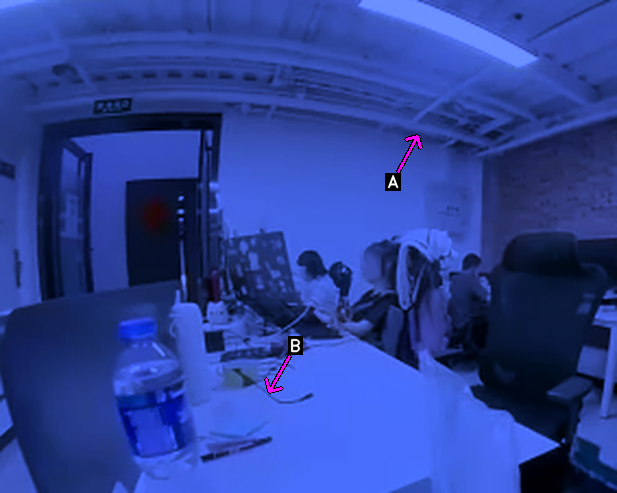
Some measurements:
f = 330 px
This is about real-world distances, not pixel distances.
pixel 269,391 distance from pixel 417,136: 394 centimetres.
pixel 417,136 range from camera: 402 centimetres.
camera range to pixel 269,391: 72 centimetres.
